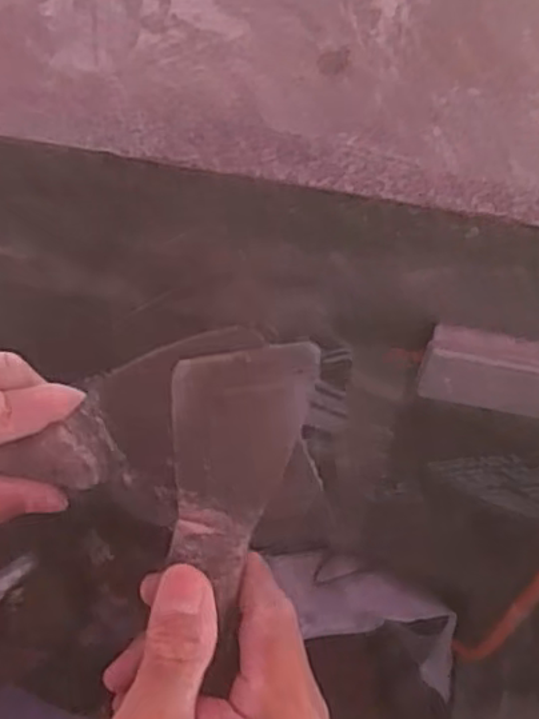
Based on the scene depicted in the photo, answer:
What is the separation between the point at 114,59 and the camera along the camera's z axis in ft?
1.269

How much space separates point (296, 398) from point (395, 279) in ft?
0.552

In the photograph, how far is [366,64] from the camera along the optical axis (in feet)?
1.245

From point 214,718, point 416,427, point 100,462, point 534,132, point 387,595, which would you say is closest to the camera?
point 214,718

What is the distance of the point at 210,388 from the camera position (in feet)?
0.848

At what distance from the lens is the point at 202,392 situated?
0.260 m

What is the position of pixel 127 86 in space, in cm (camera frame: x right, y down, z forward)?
(-6.6, -12.7, 38.0)

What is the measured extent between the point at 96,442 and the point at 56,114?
16.5 cm

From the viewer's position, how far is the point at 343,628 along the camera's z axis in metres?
1.153

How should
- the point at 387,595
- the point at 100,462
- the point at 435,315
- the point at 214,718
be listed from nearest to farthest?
1. the point at 214,718
2. the point at 100,462
3. the point at 435,315
4. the point at 387,595

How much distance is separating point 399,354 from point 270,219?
0.759 feet

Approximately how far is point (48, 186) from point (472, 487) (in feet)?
1.900

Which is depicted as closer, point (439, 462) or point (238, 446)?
point (238, 446)

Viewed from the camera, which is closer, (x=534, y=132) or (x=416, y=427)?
(x=534, y=132)

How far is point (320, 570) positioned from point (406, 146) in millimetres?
898

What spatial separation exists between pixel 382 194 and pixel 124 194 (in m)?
0.127

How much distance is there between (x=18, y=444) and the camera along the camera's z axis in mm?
304

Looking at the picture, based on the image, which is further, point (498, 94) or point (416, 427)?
point (416, 427)

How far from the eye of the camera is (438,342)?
16.95 inches

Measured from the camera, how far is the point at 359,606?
3.783 ft

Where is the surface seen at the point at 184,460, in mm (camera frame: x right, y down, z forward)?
(-29, 36, 268)

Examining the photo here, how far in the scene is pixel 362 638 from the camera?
1.348 m

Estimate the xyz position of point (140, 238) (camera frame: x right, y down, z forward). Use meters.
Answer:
(-0.067, -0.063, 0.417)
